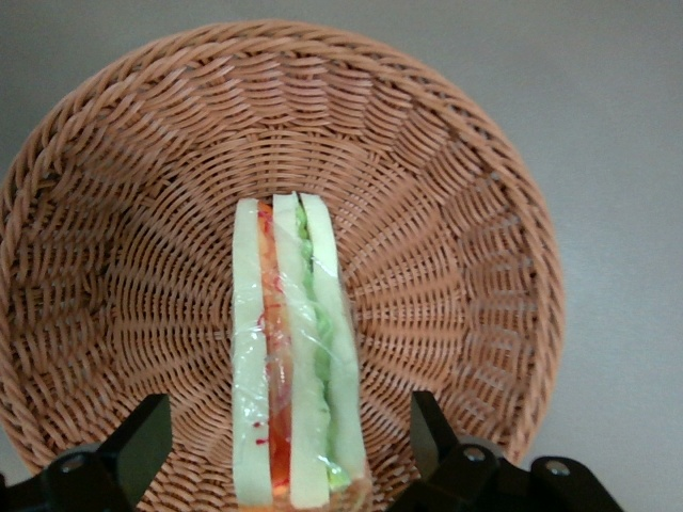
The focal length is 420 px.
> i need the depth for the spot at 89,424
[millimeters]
231
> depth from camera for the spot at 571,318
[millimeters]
265
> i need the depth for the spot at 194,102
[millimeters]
211
